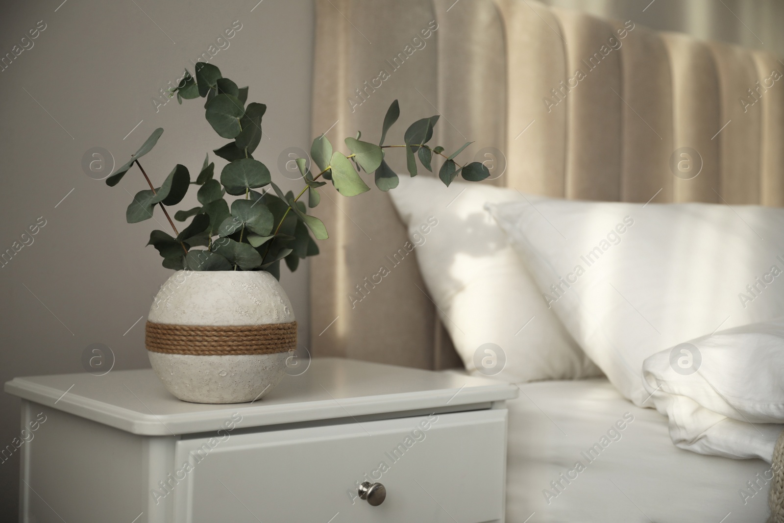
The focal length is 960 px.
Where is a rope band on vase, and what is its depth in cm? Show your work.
Pixel: (219, 338)
Opposite edges: (144, 338), (295, 338)
Span in the image = 295 - 144 = 151 px
True span ≈ 16.5 cm
Depth = focal length × true span / span in the image = 960 × 16.5 / 151 = 104.9 cm
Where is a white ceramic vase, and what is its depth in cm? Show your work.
Pixel: (219, 311)
Opposite edges: (210, 402), (229, 270)
Span in the image = √((229 - 210)² + (402 - 270)²) = 133 px
True span ≈ 14.6 cm
Depth = focal length × true span / span in the image = 960 × 14.6 / 133 = 105.4 cm
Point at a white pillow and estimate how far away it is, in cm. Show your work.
Pixel: (484, 283)
Opposite edges: (413, 178), (547, 379)
Span in the image = √((547 - 413)² + (379 - 178)²) = 242 px
True span ≈ 38.2 cm
Depth = focal length × true span / span in the image = 960 × 38.2 / 242 = 151.5 cm
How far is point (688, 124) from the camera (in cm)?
206.2
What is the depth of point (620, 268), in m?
1.39
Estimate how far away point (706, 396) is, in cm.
117.6
